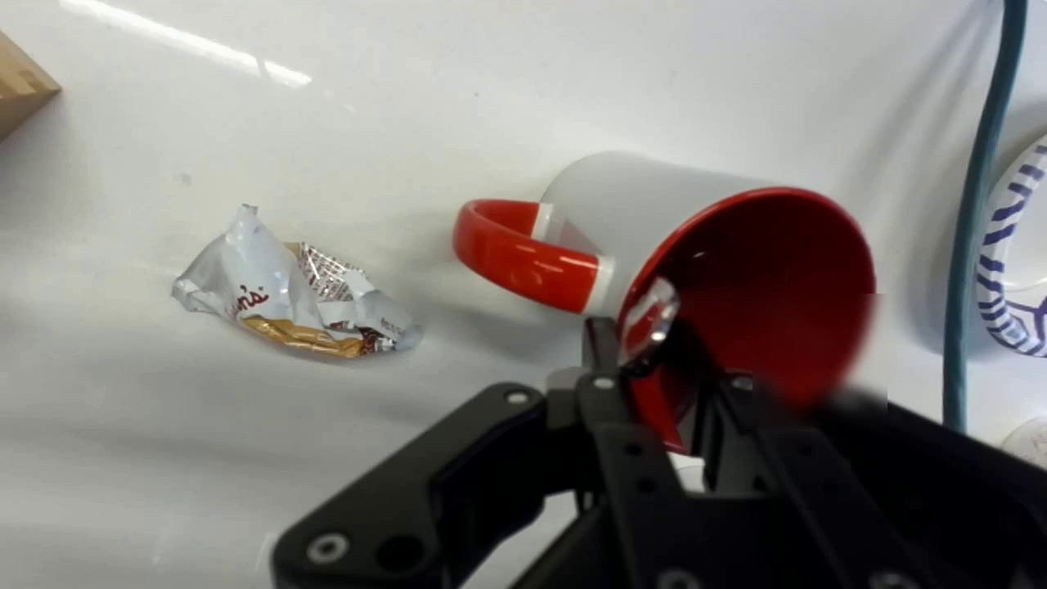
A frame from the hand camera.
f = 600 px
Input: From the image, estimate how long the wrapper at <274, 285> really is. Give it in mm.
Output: ~73 mm
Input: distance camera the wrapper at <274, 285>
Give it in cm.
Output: ~21.4 cm
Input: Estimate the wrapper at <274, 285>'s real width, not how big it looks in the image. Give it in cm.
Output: ~4.2 cm
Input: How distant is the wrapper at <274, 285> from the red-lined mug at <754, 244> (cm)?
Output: ~16.8 cm
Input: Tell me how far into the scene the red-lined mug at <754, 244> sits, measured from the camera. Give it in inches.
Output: ~8.0 in
